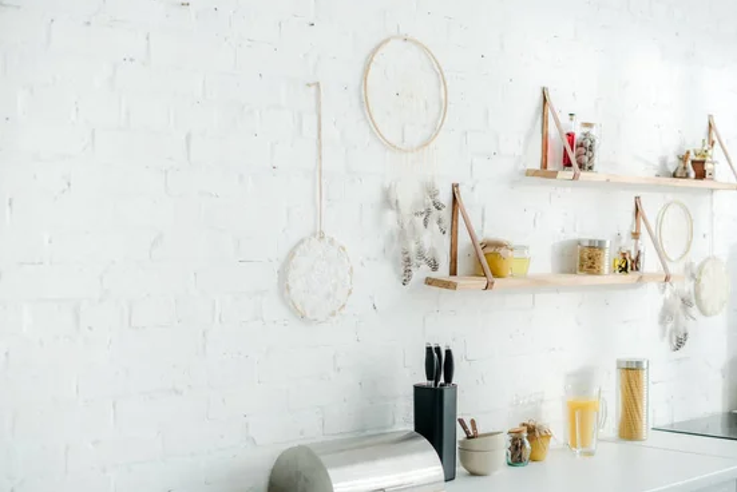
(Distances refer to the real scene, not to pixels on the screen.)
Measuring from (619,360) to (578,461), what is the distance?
0.50 m

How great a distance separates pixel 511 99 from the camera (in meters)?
2.99

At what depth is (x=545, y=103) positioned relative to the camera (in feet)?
10.1

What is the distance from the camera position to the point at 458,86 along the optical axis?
2.84 m

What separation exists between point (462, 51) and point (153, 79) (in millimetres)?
1021

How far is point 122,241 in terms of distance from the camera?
84.1 inches

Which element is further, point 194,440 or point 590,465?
point 590,465

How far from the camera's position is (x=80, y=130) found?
2.08m

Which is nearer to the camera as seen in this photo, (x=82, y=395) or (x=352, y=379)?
(x=82, y=395)

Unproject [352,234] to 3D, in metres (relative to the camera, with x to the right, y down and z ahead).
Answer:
(-0.04, -0.03, 2.57)

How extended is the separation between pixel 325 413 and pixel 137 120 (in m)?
0.89

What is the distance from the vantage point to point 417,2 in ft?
8.99

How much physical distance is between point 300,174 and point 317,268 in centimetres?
24

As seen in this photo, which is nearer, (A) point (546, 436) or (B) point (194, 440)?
(B) point (194, 440)

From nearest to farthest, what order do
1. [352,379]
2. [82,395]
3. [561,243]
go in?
[82,395], [352,379], [561,243]

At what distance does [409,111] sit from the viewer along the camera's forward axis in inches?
107

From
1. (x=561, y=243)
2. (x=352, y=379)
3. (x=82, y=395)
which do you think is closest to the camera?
(x=82, y=395)

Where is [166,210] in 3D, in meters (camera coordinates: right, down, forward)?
(-0.46, -0.08, 2.21)

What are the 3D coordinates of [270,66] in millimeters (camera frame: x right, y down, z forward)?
(-241, -443, 2406)

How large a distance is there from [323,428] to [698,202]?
194 centimetres

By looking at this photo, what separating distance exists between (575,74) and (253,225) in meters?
1.37

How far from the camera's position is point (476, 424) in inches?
113

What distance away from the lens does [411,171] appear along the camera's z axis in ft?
8.89
